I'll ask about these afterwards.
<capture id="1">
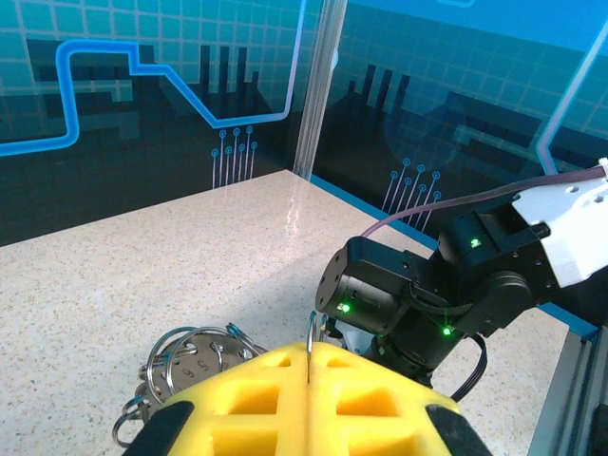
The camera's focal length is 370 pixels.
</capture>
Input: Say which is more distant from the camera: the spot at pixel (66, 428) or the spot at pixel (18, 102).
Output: the spot at pixel (18, 102)
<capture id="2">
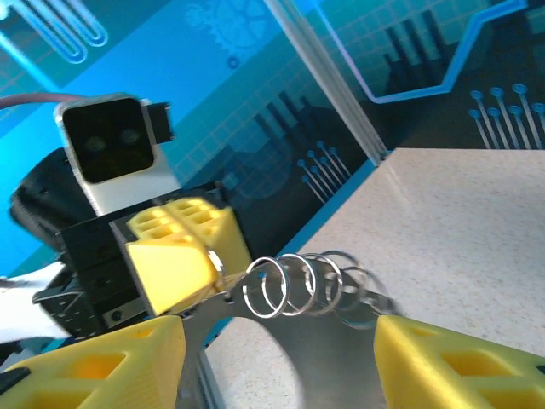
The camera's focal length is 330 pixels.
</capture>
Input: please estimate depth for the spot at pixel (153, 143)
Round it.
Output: 19 cm
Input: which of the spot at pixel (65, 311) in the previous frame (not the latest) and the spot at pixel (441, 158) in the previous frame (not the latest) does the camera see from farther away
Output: the spot at pixel (441, 158) in the previous frame (not the latest)
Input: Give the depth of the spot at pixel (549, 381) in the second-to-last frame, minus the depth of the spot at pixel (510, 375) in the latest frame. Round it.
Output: 46 cm
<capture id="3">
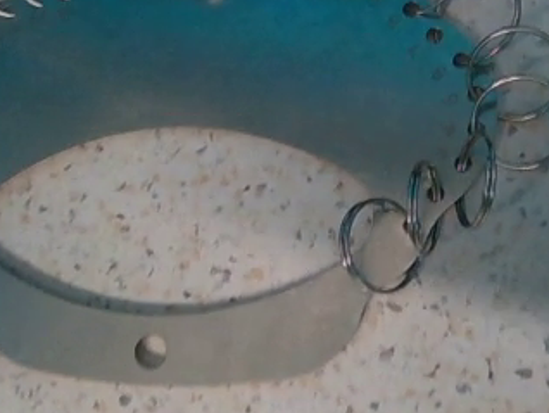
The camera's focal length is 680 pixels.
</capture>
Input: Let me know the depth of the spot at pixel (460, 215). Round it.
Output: 16 cm
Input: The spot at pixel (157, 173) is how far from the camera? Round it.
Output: 19 cm
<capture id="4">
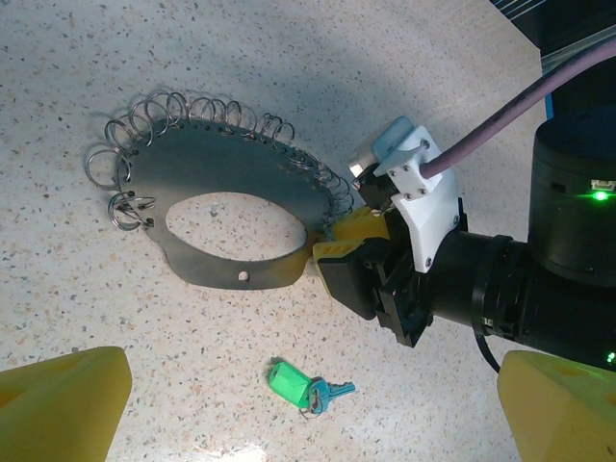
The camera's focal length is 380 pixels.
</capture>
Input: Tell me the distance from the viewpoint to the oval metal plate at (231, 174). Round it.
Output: 27 cm
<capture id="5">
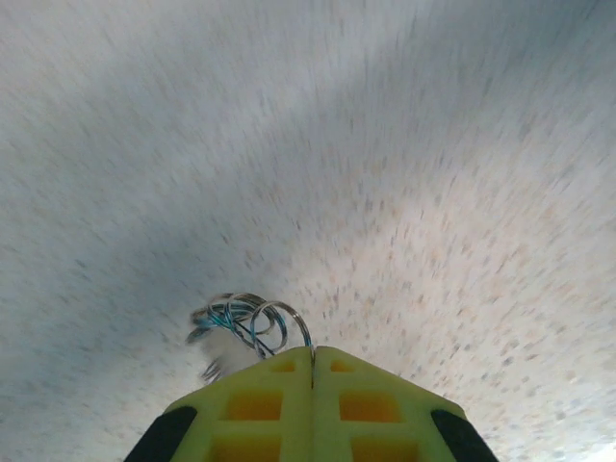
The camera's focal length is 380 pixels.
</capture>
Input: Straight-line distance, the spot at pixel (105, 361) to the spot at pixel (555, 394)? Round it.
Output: 27 cm
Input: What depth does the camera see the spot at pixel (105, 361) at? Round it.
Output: 24 cm
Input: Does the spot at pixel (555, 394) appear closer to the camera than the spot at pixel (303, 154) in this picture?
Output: yes
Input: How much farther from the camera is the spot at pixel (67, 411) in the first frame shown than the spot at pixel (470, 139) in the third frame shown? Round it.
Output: 21 cm
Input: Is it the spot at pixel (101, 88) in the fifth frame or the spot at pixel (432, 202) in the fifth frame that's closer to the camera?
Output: the spot at pixel (432, 202) in the fifth frame
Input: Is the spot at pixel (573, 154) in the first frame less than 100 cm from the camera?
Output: yes
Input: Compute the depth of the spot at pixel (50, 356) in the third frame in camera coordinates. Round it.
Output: 19 cm
